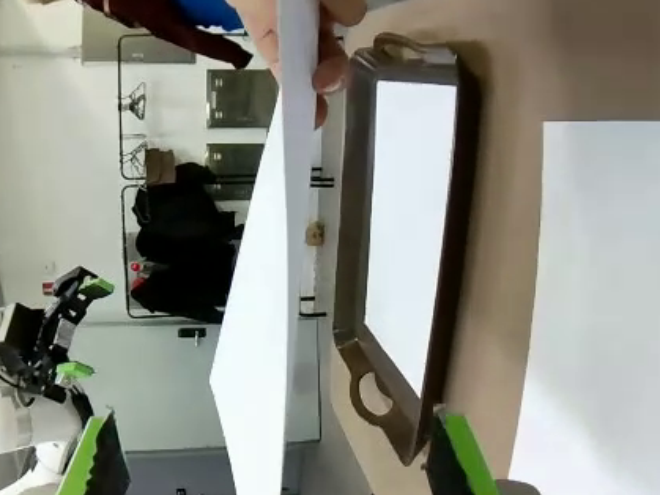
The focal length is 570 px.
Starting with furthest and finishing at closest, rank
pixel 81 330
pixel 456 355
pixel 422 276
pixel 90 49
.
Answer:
1. pixel 81 330
2. pixel 90 49
3. pixel 422 276
4. pixel 456 355

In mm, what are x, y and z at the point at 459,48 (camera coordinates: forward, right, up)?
(458, 112, 169)

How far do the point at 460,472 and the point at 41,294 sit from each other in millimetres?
4489

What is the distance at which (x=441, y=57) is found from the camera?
45.7 cm

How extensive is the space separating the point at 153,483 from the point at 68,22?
150.87 inches

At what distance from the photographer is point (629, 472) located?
27.2 cm

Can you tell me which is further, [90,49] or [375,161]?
[90,49]

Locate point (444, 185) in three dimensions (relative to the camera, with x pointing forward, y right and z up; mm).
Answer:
(489, 101, 54)

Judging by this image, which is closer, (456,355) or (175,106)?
(456,355)

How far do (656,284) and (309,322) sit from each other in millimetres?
4299

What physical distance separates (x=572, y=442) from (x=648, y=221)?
14.8 centimetres

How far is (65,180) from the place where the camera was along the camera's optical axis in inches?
150.15

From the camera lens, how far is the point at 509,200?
400 millimetres

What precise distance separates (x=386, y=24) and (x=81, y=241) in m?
3.86

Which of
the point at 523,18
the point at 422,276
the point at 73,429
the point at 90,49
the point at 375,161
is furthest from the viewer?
the point at 90,49

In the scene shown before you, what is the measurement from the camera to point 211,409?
454.0cm

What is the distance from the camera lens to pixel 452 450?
117 mm

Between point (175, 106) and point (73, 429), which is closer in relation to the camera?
point (73, 429)

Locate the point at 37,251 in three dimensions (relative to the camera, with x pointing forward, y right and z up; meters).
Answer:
(3.889, -2.197, -0.025)

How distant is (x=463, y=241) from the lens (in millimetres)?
459

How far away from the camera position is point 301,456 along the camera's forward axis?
480.4cm

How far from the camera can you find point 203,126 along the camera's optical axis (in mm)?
3949

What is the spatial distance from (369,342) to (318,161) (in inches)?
141.44
